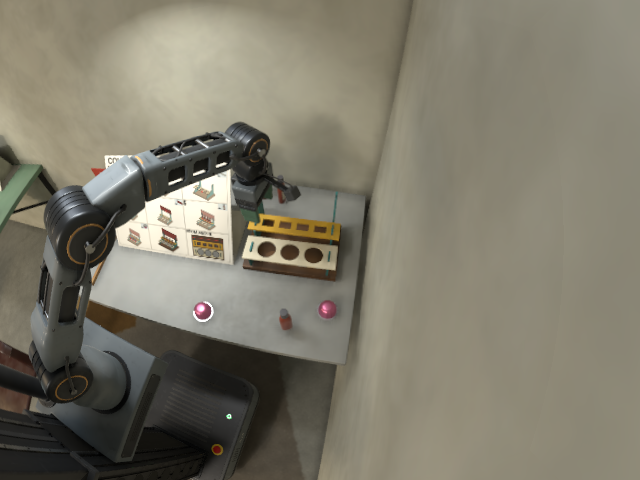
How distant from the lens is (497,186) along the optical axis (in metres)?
0.151

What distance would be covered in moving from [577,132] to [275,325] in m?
0.762

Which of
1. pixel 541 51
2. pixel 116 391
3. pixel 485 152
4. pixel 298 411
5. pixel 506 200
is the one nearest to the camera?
pixel 541 51

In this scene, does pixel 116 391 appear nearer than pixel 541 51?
No

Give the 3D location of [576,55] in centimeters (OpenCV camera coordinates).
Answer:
(10.0, -7.2, 7.6)

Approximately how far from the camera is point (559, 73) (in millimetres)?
90

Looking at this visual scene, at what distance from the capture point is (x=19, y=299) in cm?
148.5

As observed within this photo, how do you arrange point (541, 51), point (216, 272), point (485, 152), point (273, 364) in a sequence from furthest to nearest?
point (273, 364)
point (216, 272)
point (485, 152)
point (541, 51)

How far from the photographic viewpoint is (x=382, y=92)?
2.282 feet

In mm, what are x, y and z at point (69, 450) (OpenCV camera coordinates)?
(-512, 430, 379)

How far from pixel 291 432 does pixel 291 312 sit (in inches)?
33.52

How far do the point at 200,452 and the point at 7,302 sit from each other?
6.555 feet

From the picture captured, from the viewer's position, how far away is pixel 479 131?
0.594ft

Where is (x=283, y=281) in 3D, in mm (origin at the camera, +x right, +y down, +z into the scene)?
(-100, 113, 838)

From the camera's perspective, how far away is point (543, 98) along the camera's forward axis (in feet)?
0.342

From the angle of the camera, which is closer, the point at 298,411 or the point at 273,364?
the point at 298,411

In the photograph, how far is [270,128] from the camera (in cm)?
84.8

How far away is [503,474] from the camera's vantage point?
0.085 metres

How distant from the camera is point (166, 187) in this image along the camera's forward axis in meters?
0.427

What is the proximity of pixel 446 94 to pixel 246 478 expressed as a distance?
1.578m

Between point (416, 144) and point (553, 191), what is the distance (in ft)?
1.026

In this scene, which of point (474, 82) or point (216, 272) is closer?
point (474, 82)

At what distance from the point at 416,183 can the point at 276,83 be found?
1.759 feet
